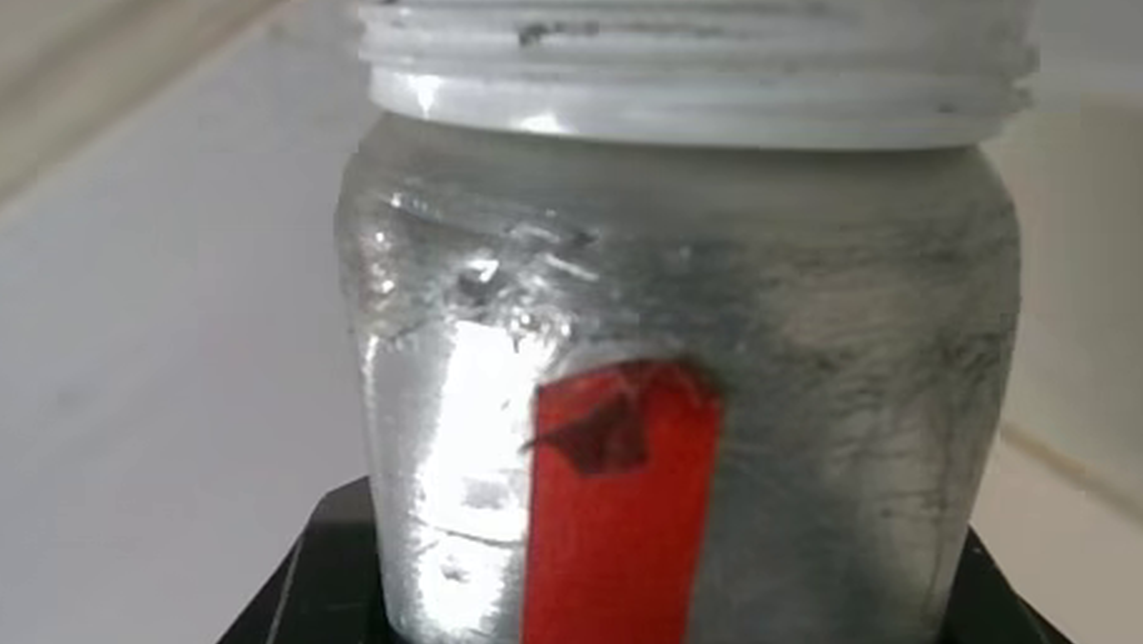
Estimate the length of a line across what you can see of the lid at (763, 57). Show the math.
Actual span ≈ 4.0 cm
Edge pixels: (363, 44), (1032, 67)
Apparent span = sqrt((1032 - 363)^2 + (67 - 44)^2) = 669 px
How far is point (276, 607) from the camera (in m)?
0.07
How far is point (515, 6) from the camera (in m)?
0.05
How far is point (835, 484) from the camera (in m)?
0.06
